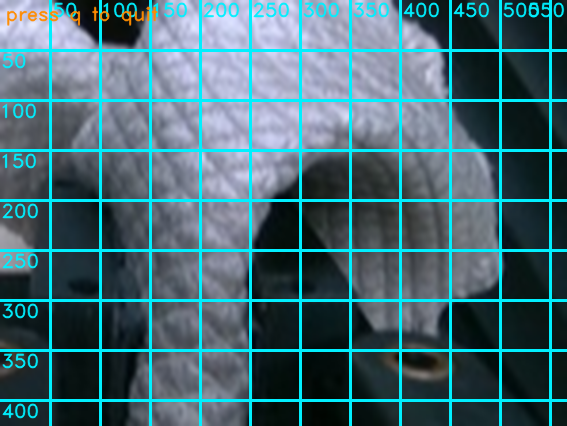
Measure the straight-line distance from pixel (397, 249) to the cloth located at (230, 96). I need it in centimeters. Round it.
3
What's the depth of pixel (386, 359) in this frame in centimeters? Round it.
8
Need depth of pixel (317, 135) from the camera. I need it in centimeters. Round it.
9
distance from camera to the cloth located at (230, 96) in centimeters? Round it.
9
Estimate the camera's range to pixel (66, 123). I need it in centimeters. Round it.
10
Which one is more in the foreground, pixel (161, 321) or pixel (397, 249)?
pixel (161, 321)
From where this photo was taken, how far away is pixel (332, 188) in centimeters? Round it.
10
